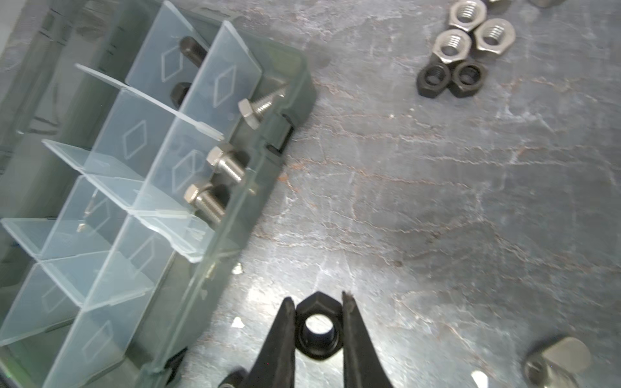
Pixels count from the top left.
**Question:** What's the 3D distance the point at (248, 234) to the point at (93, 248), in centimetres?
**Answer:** Approx. 14 centimetres.

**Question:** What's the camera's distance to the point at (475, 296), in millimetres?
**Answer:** Approx. 149 millimetres.

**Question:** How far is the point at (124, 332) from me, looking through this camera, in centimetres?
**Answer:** Approx. 19 centimetres.

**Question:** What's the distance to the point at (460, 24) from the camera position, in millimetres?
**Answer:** Approx. 162 millimetres.

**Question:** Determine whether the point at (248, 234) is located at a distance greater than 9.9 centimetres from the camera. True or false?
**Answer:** True.

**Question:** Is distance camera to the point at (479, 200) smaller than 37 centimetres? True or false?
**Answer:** True.

